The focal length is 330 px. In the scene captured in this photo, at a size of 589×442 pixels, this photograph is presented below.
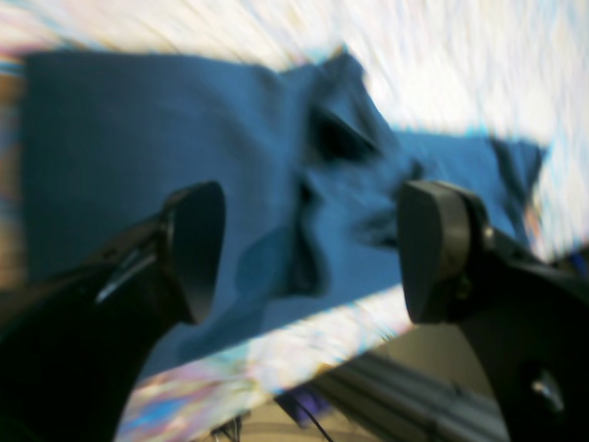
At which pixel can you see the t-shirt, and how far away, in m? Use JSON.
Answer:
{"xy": [137, 153], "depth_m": 0.183}

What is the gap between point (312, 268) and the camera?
23.1cm

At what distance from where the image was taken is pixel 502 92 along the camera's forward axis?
39.9 centimetres

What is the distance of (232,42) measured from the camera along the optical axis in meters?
0.21

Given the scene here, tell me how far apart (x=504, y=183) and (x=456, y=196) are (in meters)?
0.33

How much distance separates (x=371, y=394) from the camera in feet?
1.15

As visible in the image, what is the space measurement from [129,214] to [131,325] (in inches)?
4.64

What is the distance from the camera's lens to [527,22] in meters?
0.45

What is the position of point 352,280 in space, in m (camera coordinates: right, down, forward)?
(0.044, 0.045, 0.248)

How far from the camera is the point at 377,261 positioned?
259 millimetres

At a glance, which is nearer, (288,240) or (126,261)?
(126,261)

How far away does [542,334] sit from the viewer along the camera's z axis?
0.06 meters

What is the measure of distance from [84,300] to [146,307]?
1.7 cm

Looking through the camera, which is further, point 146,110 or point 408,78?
point 408,78

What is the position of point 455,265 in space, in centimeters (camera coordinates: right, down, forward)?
(3.9, 1.1, 7.7)

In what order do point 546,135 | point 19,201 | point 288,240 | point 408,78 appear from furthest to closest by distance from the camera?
point 546,135 > point 408,78 > point 288,240 > point 19,201

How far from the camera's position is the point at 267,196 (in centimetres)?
21.8

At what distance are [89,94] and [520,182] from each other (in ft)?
1.30
